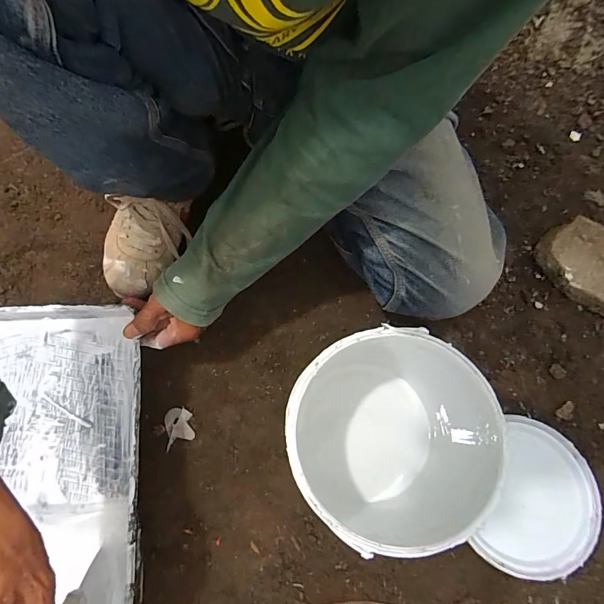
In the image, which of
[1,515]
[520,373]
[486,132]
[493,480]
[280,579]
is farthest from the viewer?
[486,132]

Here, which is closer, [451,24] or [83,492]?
[451,24]

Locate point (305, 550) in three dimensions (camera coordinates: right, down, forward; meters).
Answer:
(0.002, 0.302, 0.450)

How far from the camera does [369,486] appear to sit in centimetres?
45.7

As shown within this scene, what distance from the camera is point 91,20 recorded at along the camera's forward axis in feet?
0.715

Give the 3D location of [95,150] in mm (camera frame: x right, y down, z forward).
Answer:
(-172, -125, 311)

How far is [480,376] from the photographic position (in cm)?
34.2

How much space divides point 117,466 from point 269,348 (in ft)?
0.769

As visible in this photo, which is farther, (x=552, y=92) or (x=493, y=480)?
(x=552, y=92)

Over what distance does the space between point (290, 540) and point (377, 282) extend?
0.332m

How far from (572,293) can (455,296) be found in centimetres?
21.8

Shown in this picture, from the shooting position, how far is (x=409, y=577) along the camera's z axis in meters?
0.441

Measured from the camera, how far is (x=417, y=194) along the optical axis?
1.390ft

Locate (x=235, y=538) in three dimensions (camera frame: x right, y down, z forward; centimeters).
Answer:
(-8.4, 29.3, 45.4)

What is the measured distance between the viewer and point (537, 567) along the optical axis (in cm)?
44.2

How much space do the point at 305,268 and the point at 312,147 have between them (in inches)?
9.88

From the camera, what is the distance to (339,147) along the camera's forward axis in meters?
0.322

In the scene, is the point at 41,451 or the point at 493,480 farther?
the point at 41,451

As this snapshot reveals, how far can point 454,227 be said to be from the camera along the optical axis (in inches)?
16.52

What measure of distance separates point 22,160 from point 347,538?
0.663m

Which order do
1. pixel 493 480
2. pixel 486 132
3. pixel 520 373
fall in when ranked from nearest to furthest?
pixel 493 480 < pixel 520 373 < pixel 486 132

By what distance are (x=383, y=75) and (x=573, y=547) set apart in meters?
0.536

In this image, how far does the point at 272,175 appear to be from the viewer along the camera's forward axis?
13.72 inches
